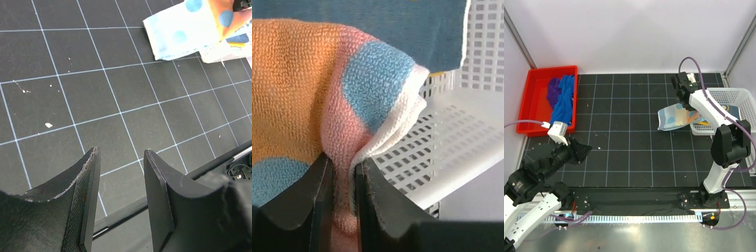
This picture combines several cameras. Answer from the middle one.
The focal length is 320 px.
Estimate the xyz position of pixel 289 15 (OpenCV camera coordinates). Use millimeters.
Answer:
(-66, -82, 229)

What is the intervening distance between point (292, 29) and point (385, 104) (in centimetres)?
4.7

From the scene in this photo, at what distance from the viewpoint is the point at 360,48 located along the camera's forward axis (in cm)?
12.0

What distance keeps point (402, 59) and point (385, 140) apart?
0.031 metres

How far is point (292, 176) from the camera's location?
0.140m

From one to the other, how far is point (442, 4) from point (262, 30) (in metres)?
0.251

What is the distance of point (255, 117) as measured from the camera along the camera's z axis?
12.9 cm

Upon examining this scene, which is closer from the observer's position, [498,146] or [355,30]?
[355,30]

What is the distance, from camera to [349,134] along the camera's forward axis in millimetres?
122

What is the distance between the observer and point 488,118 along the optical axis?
0.393 meters

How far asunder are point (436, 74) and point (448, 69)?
15mm

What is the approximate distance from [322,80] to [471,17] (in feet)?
1.018

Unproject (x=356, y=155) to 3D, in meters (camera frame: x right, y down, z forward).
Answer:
(-0.009, 0.012, 0.125)

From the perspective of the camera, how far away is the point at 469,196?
0.523 metres

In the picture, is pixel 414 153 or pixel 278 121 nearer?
pixel 278 121

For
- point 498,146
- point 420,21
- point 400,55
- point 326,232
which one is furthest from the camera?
point 498,146

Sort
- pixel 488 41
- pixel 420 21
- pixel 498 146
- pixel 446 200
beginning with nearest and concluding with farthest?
pixel 420 21 < pixel 498 146 < pixel 488 41 < pixel 446 200

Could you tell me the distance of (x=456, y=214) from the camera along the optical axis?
556mm

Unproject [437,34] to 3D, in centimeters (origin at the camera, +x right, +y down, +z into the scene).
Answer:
(6.3, -9.7, 34.2)

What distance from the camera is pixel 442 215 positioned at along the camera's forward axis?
0.586 m

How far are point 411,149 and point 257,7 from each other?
0.202m

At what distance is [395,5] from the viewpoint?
0.957ft

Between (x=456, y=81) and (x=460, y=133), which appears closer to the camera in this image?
(x=460, y=133)
